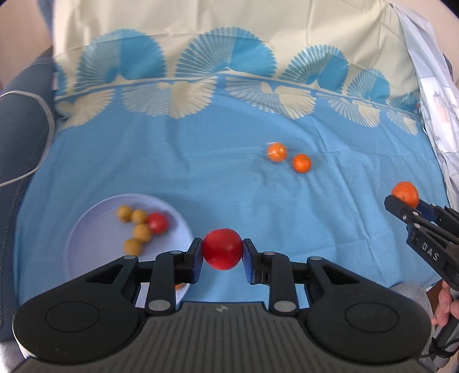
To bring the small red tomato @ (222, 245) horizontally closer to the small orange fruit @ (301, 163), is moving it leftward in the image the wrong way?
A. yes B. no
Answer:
A
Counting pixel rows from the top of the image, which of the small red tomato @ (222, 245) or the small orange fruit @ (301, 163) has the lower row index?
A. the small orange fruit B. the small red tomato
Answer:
A
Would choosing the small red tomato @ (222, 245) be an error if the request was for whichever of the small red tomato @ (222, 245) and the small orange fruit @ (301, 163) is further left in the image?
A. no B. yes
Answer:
A
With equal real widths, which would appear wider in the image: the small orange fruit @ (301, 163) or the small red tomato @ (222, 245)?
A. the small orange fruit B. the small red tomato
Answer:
B
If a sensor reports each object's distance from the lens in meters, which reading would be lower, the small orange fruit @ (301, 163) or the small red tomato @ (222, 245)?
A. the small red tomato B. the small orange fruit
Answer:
A
